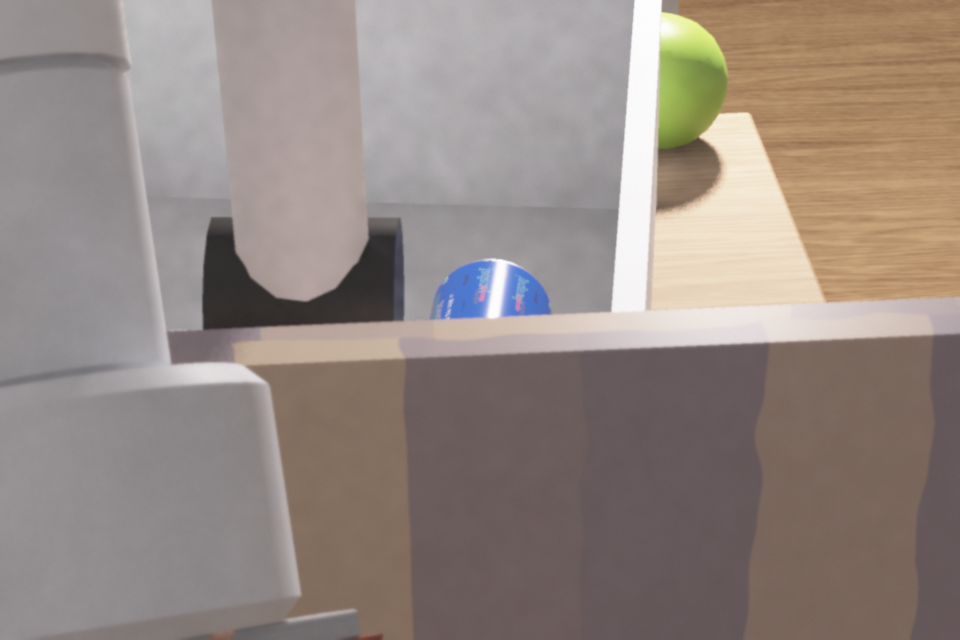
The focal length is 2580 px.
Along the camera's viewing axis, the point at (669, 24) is 134 cm out.
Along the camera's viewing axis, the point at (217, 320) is 82 cm out.
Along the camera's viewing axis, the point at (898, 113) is 336 cm out.
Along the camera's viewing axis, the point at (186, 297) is 122 cm out.
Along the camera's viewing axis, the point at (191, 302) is 121 cm out.
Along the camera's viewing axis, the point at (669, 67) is 132 cm out.
